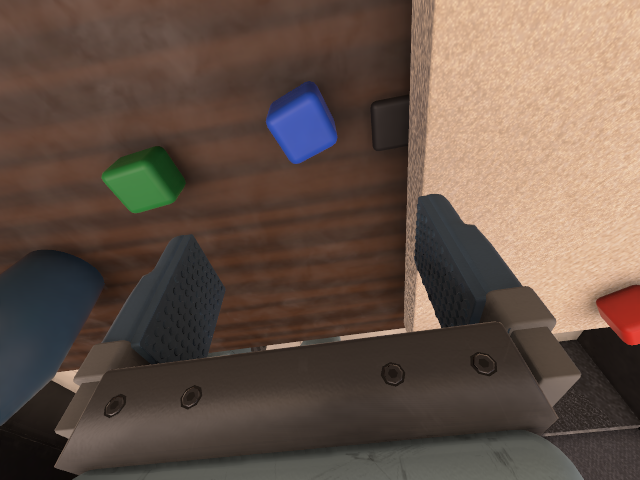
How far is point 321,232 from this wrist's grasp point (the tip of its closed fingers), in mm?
250

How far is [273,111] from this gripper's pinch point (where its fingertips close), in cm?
15.8

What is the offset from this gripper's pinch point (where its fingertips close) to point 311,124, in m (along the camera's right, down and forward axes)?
(-0.003, -0.100, 0.108)

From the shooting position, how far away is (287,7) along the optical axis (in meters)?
0.228

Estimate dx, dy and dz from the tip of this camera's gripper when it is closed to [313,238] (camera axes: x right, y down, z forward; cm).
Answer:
(-0.4, -0.6, 25.6)

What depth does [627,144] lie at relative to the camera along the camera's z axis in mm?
229

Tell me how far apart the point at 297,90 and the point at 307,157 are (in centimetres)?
5.6

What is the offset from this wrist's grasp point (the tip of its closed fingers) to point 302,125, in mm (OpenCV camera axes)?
(-10, -99, 109)

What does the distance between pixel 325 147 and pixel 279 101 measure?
5.8 centimetres

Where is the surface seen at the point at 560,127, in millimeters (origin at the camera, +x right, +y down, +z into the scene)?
(183, -86, 218)

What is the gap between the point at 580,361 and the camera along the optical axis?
1.376m

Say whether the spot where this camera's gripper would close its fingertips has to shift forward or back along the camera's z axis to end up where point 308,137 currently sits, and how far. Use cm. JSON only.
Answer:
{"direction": "forward", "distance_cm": 11.5}

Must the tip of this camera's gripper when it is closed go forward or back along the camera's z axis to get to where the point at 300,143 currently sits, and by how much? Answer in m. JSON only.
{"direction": "forward", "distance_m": 0.119}

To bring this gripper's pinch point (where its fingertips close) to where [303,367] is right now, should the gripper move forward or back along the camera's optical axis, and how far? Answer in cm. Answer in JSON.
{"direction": "back", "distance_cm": 6.9}

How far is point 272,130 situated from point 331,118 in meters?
0.057

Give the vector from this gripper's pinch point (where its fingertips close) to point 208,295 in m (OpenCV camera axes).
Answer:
(-0.045, 0.021, -0.004)

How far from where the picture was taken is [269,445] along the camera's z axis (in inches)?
2.07

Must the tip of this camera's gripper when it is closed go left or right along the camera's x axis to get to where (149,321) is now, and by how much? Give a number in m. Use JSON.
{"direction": "left", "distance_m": 0.049}

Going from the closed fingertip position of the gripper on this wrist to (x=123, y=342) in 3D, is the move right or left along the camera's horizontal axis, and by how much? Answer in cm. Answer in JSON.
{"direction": "left", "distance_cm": 5.2}

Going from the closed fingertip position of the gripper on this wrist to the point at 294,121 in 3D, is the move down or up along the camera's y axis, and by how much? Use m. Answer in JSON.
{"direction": "up", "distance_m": 0.102}
